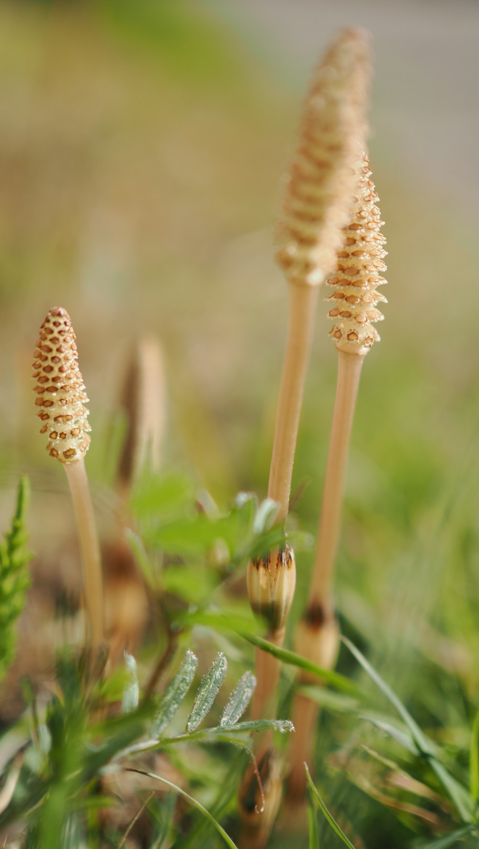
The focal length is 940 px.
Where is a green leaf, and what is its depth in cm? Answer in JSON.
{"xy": [419, 740], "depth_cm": 17.0}
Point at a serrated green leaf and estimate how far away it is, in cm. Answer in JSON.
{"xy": [175, 694], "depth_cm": 14.5}
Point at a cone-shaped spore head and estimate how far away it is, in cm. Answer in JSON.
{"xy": [60, 388], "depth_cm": 14.2}
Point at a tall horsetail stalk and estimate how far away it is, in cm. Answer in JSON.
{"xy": [349, 365], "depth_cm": 15.7}
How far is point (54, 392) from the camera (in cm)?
14.3
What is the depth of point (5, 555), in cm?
16.2
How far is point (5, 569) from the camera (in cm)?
16.2
